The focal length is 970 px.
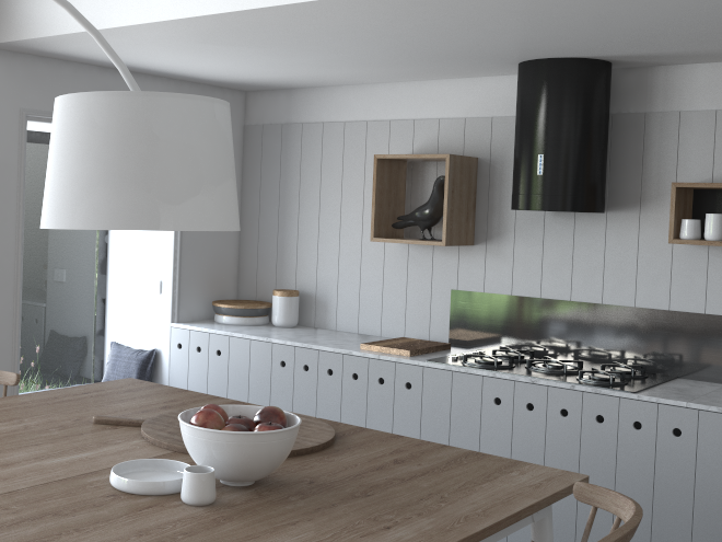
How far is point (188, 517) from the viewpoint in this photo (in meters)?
2.17

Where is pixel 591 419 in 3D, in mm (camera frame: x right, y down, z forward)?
(947, 613, 4142)

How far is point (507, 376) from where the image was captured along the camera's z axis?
14.3 feet

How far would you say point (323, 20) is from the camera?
357 cm

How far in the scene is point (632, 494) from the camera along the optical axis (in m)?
4.06

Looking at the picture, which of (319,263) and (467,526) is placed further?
(319,263)

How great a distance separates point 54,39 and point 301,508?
8.91 ft

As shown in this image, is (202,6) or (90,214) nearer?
(90,214)

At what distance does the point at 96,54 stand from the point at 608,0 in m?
2.47

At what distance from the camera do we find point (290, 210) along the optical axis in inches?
226

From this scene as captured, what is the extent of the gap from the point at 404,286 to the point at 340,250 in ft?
1.53

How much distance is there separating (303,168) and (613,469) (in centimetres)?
251

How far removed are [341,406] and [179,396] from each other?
4.95 ft

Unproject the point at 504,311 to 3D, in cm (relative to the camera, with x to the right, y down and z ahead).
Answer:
(72, 20, 497)

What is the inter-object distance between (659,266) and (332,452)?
2301 millimetres

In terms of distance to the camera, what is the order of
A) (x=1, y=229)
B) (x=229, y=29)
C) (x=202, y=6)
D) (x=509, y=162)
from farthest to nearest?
(x=509, y=162) > (x=1, y=229) > (x=229, y=29) > (x=202, y=6)

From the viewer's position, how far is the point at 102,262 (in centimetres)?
582

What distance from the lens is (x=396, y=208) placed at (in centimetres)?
522

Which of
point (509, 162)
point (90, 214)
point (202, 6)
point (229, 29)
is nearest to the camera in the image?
point (90, 214)

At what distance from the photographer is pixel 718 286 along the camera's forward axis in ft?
14.4

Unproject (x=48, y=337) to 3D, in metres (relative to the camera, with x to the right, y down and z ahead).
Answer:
(-1.83, 0.39, 5.54)

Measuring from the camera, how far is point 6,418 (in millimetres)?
2991

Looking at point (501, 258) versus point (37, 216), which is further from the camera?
point (37, 216)
